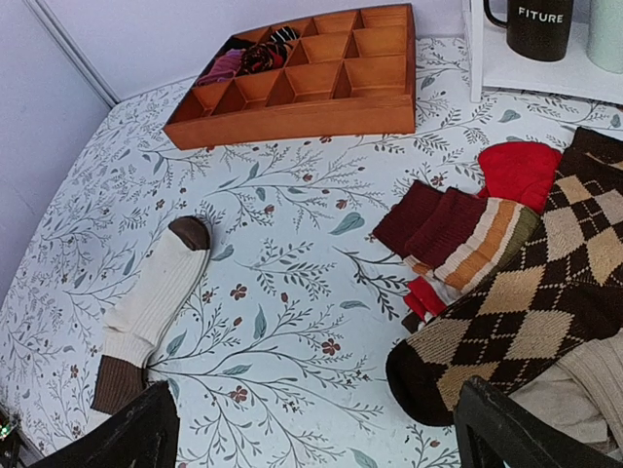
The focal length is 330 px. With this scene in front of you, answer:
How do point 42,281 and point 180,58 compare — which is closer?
point 42,281

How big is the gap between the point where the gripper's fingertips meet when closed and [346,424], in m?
0.15

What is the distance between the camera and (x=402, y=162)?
32.7 cm

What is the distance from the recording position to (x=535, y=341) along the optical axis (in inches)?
6.87

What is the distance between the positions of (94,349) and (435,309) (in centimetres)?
37.4

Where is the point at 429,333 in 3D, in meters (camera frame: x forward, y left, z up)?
(0.202, -0.077, -0.067)

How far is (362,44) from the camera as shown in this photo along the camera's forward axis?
427 mm

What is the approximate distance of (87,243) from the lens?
432mm

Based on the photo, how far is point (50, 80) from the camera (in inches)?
22.05

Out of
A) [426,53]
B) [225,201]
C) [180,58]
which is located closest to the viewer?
[225,201]

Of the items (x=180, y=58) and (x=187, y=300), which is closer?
(x=187, y=300)

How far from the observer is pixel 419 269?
0.831ft

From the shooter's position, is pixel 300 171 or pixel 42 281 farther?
pixel 42 281

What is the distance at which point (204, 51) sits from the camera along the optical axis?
23.27 inches

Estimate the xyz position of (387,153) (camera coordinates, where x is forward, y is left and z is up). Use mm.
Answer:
(339, -79, 83)

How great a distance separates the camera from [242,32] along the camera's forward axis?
0.54 metres

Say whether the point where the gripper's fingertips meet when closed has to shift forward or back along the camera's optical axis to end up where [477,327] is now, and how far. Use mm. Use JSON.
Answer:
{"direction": "forward", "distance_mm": 97}

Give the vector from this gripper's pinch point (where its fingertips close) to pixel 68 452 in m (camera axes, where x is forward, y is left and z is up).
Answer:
(-0.044, 0.057, 0.002)

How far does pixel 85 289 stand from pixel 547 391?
521 mm

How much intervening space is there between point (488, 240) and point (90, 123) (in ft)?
2.94

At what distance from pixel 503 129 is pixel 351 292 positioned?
24.1 cm

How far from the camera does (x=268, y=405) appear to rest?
0.24 meters

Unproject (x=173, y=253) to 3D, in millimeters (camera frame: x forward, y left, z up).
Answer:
(344, 154, -24)

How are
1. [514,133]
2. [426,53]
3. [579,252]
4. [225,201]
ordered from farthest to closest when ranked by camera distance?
[426,53], [225,201], [514,133], [579,252]

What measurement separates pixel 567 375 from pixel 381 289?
0.533ft

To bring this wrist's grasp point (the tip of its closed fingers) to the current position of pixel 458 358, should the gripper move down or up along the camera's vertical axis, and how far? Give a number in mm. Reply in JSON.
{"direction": "down", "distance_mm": 28}

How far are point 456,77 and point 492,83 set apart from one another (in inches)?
2.82
